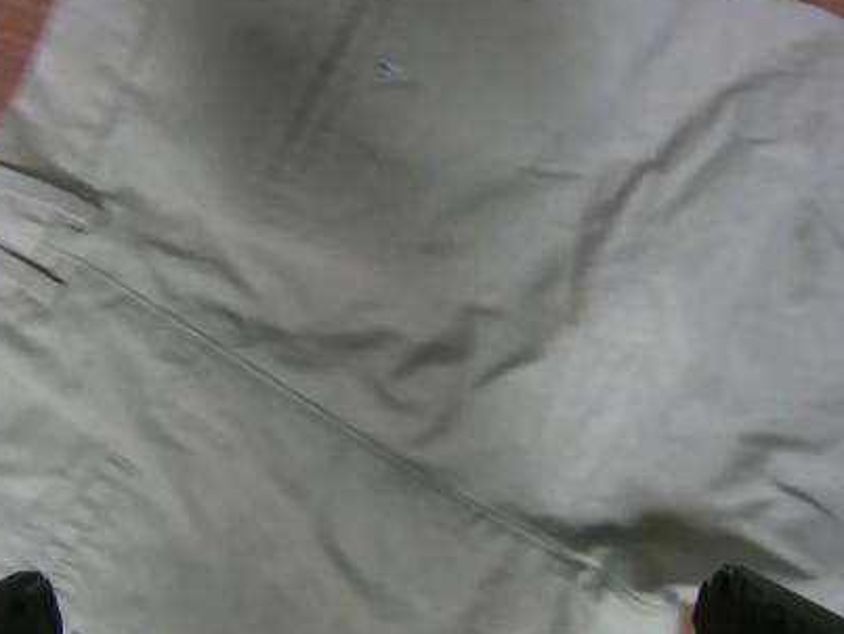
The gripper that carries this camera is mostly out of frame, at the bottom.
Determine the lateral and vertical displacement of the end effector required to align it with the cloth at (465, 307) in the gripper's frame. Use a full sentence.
To line the gripper up with the cloth at (465, 307) in its own frame, it should move 40 mm right and 43 mm down.
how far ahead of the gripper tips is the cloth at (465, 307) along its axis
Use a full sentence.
For the fingertips to be even with the cloth at (465, 307), the arm must advance 222 mm.
